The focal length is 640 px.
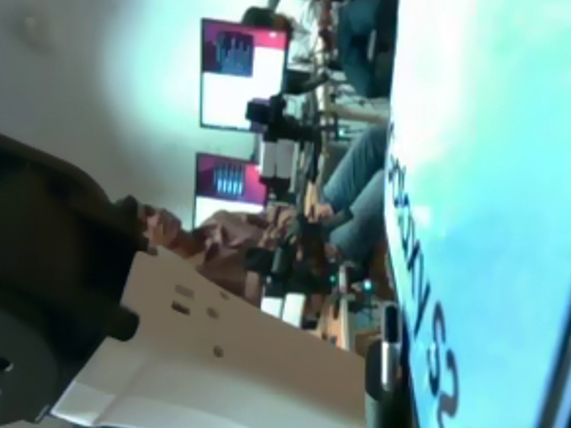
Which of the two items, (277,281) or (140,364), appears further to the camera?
(277,281)

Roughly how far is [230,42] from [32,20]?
1.92 meters

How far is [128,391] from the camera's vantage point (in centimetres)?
26.1

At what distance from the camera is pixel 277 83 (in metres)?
2.84

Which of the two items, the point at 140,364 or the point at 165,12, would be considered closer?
the point at 140,364

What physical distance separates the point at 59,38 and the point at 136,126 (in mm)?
701

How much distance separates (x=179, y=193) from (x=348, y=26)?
141.9 centimetres

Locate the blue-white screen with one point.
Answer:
(532,185)

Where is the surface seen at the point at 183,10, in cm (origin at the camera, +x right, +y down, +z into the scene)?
(-57.7, -120.5, 401.9)

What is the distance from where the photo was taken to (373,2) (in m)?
3.55

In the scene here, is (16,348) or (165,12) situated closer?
(16,348)

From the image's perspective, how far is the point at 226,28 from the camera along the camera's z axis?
283.8 cm

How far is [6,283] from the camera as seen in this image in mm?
230

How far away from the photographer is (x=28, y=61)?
425.5cm

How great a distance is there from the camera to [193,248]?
2.19 m

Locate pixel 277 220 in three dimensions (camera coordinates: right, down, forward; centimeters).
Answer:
(-1.6, 2.5, 221.6)

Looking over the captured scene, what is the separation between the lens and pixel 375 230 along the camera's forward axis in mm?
1857

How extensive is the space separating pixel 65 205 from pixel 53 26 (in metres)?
4.28
